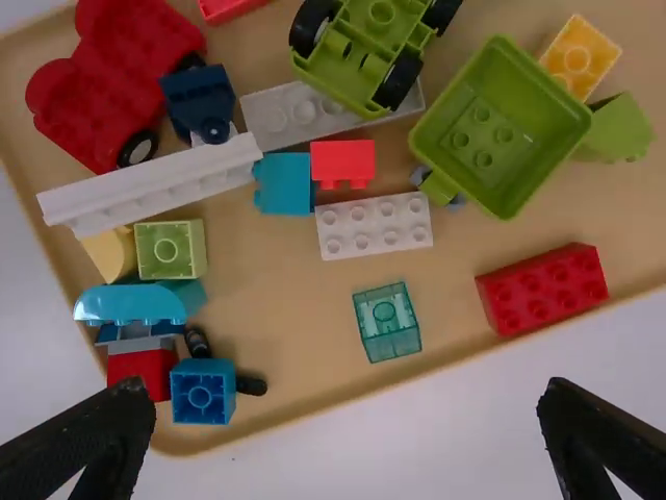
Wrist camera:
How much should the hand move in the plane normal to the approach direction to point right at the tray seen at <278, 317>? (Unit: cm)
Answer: To line the gripper up with the tray seen at <278, 317> in its own frame, it should move 3.9 cm left and 7.1 cm down.
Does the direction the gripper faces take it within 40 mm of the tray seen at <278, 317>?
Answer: no
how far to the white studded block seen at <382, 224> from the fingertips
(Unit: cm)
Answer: 14.5 cm from the fingertips.
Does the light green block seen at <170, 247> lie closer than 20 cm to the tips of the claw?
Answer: yes
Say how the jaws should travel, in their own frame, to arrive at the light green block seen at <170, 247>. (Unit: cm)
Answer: Move 9.4 cm left, 2.2 cm down and 13.1 cm forward.
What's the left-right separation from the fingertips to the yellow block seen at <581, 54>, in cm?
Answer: Approximately 12.0 cm right.
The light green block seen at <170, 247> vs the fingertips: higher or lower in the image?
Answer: In the image, the light green block seen at <170, 247> appears higher than the fingertips.
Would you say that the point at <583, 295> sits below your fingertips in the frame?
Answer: No.
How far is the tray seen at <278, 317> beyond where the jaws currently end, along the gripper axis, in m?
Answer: Estimated 0.136 m.
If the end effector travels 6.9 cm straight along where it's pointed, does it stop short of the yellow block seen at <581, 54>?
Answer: yes
